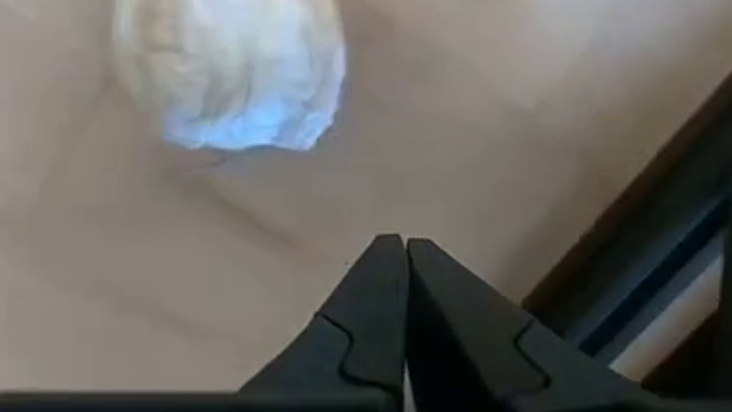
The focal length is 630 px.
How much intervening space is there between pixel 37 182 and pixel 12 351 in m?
0.057

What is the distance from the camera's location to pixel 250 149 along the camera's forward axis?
15.8 cm

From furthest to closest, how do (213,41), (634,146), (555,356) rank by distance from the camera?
(634,146) → (213,41) → (555,356)

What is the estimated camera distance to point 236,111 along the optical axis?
11.0 cm

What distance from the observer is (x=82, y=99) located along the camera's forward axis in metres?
0.148

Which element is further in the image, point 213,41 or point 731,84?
point 731,84

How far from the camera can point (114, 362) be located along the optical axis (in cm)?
18.7

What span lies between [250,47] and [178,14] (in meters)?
0.013

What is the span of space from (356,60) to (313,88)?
3.9cm

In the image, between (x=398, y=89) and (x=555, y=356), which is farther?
(x=398, y=89)

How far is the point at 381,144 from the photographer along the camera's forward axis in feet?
0.527

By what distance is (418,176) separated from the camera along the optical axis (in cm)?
16.6

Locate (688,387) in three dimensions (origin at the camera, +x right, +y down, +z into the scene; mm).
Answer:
(93, 52, 188)

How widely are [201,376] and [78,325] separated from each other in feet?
0.127

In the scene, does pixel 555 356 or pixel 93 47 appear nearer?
pixel 555 356

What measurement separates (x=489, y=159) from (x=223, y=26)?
0.085m

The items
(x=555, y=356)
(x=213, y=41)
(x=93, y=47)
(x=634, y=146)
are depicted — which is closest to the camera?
(x=555, y=356)

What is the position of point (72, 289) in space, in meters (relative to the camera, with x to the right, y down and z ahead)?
(-0.081, 0.023, 0.173)

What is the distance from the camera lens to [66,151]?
0.154m

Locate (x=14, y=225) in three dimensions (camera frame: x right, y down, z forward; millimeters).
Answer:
(-92, 5, 162)

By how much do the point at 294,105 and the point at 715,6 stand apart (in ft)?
0.359

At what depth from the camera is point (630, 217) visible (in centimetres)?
17.0

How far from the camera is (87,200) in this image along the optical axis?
0.161 meters
